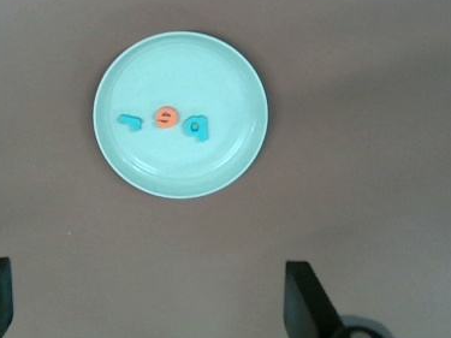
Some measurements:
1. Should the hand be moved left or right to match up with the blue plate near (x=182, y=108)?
Right.
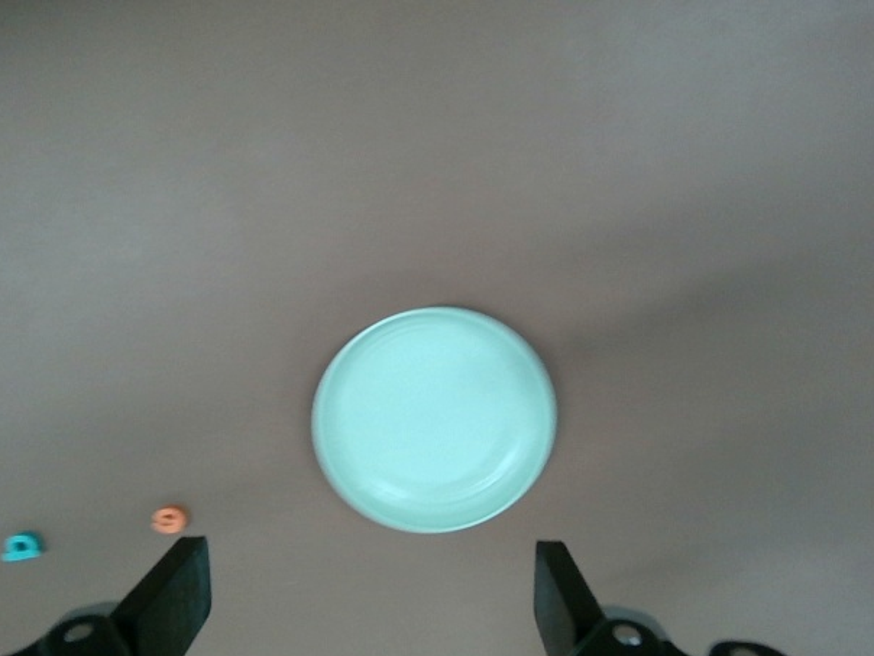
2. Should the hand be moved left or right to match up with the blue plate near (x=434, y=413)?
Right.
